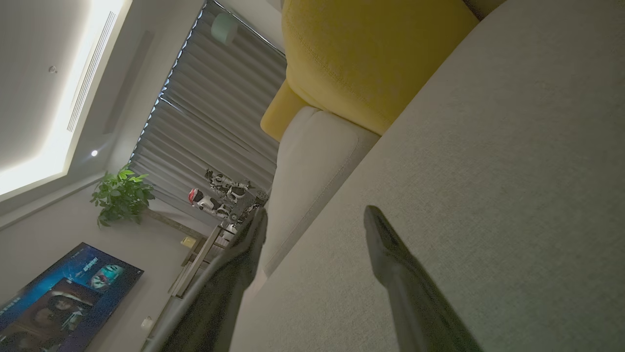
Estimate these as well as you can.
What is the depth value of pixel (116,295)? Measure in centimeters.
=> 238.8cm
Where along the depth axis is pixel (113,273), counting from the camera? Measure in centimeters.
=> 254.2cm
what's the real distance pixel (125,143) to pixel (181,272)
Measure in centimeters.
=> 223.1cm
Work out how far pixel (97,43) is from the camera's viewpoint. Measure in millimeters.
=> 2428mm
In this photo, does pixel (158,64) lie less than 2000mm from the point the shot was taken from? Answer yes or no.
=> no
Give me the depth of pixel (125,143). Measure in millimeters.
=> 3619mm
